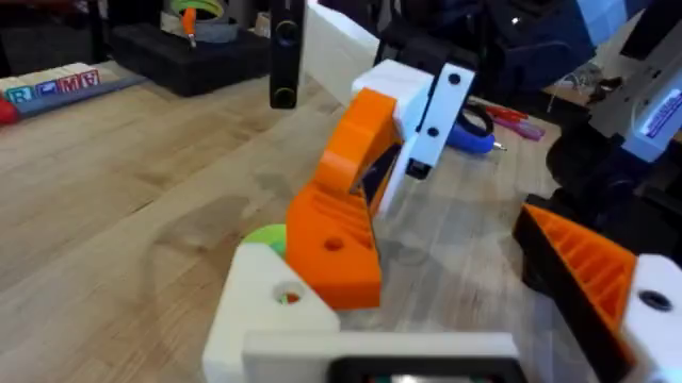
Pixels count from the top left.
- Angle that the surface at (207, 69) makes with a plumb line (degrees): 1°
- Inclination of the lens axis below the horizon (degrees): 35°
